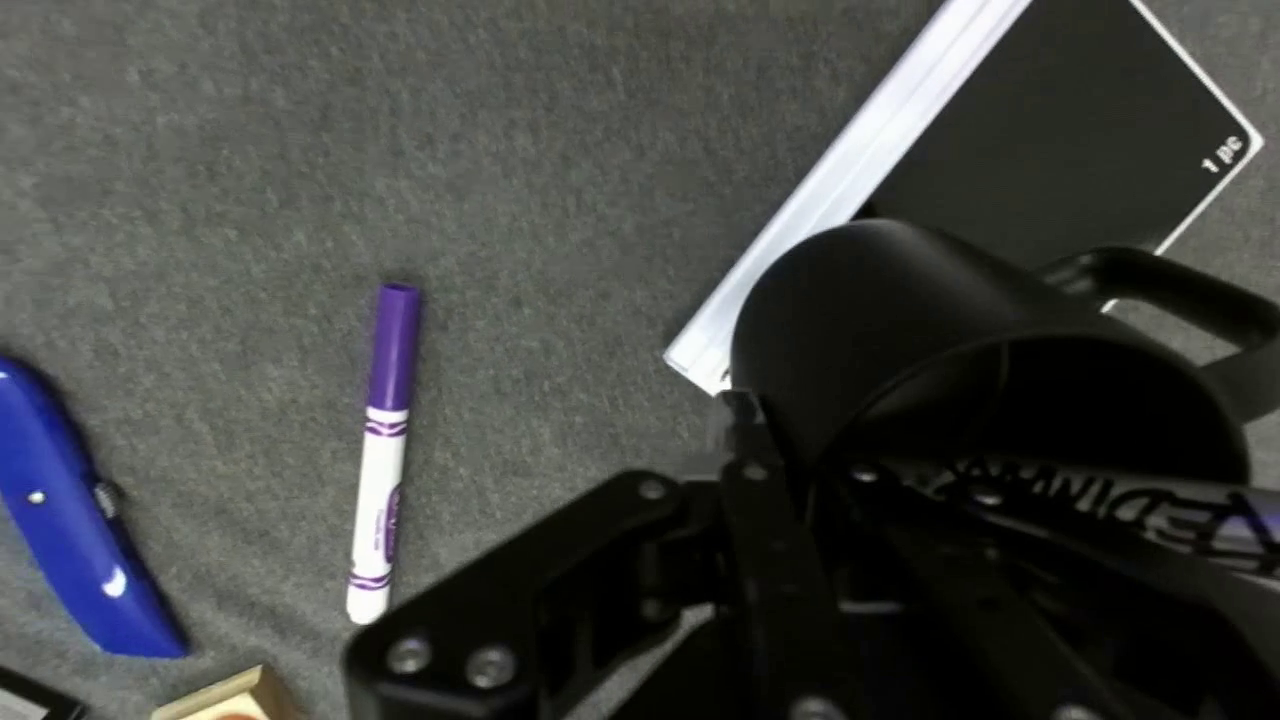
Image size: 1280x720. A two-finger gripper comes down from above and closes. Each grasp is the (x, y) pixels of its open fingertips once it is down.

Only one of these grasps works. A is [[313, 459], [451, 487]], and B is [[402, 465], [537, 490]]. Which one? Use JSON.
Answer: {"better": "A", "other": "finger_hits_object"}

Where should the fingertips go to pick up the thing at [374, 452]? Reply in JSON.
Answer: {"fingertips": [[336, 456], [432, 469]]}

